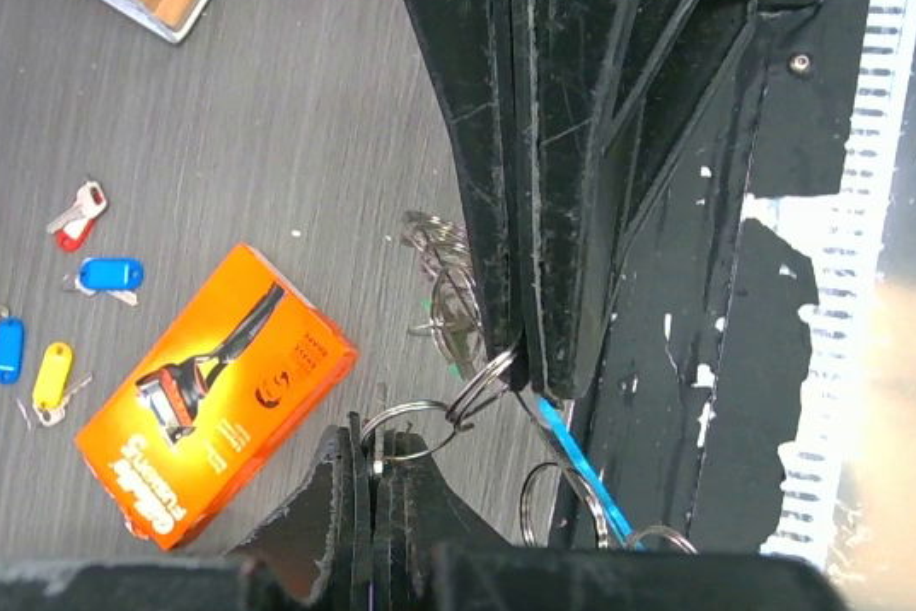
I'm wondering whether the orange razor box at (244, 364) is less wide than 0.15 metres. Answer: yep
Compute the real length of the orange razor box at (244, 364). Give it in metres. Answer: 0.178 metres
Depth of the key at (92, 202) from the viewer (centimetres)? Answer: 46.6 centimetres
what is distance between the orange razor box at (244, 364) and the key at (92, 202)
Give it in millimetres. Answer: 173 millimetres
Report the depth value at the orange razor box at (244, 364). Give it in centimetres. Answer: 41.1 centimetres
